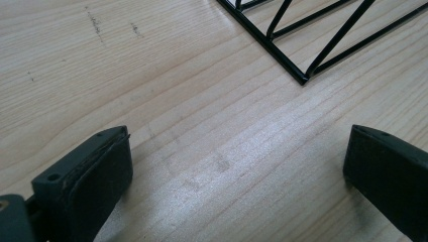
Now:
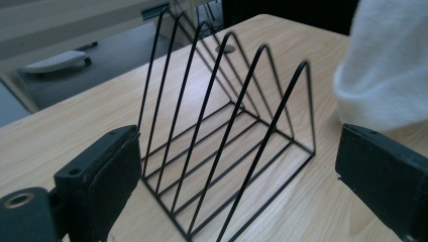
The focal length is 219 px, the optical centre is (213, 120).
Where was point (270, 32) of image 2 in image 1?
out of view
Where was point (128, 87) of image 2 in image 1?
out of view
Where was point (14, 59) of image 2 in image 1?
out of view
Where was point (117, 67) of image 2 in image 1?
out of view
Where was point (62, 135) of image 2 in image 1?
out of view
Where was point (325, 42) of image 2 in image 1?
out of view
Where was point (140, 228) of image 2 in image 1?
[182, 22]
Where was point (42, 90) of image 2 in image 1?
out of view
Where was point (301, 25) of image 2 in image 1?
out of view
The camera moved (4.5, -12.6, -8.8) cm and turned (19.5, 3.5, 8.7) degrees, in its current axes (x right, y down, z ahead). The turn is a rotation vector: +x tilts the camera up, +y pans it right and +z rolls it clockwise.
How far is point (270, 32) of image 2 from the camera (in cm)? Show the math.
In image 1: out of view, so can't triangulate
Depth ≈ 57.7 cm
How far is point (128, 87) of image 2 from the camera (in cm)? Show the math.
In image 1: out of view, so can't triangulate
Depth ≈ 43.1 cm
